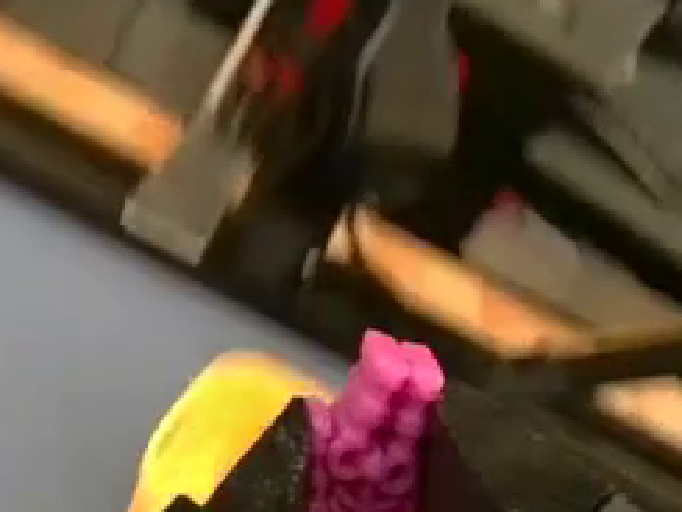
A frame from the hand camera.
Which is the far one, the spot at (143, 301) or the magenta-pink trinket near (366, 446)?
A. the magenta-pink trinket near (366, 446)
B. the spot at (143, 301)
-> B. the spot at (143, 301)
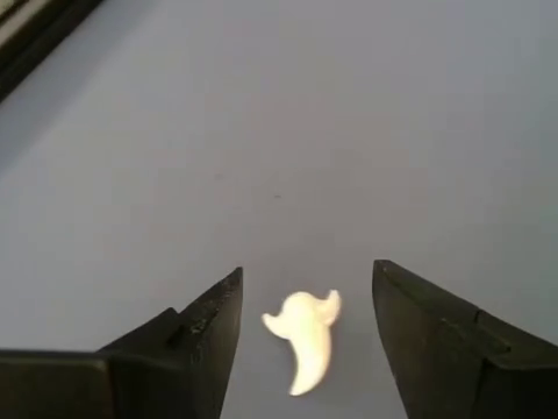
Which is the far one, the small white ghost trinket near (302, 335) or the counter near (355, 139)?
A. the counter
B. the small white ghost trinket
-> A. the counter
